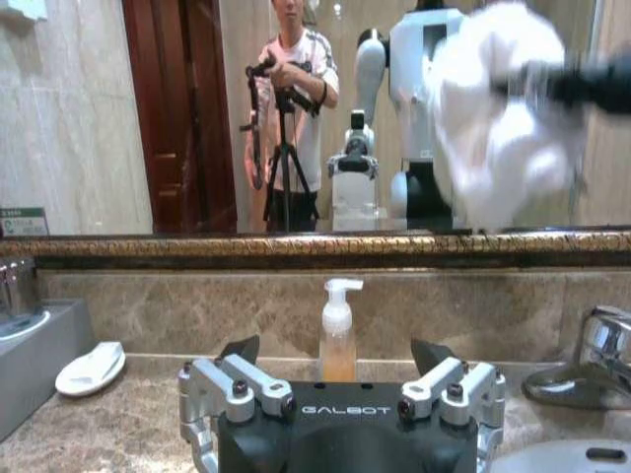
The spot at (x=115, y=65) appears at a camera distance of 101.6 cm.
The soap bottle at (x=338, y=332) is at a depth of 43.8 cm.
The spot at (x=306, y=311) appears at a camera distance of 55.4 cm.
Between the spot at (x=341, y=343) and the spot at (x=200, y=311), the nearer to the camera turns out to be the spot at (x=341, y=343).
